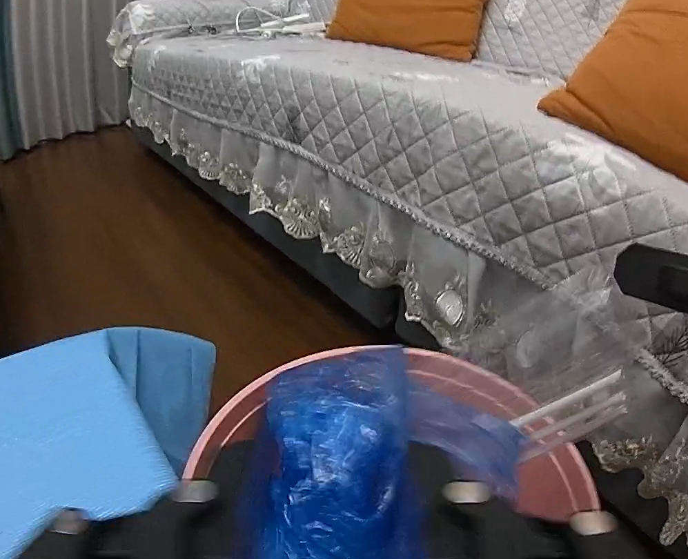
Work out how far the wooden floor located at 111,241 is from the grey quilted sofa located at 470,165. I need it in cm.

84.0 centimeters

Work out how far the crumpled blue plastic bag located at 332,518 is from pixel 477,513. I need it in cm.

3.3 centimeters

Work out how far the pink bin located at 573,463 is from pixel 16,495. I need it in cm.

32.0 centimeters

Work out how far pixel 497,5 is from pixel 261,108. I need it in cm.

75.2 centimeters

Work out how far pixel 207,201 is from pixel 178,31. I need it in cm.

72.8 centimeters

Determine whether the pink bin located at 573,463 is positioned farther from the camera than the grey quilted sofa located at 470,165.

no

